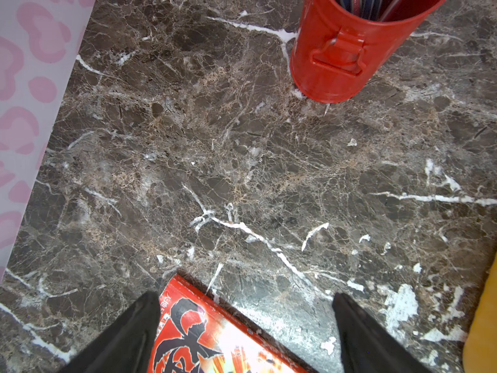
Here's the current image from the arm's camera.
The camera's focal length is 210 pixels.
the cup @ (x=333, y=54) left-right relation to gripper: right
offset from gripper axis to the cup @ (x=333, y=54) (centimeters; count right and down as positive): [6.8, -10.0]
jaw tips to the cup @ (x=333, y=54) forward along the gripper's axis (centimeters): 12.4
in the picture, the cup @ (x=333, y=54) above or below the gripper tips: above
